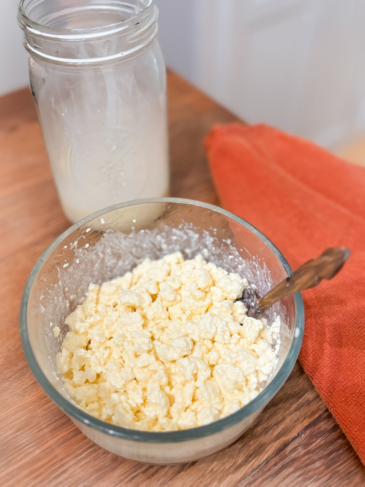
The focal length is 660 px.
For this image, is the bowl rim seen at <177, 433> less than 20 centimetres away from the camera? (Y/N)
N.

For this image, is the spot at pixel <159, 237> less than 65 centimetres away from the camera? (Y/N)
Y.

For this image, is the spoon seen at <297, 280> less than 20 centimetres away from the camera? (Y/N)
N.

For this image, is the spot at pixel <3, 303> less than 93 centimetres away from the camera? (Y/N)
Y.

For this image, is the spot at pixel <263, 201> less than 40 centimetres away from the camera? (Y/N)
N.

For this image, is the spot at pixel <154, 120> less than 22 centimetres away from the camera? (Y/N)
N.

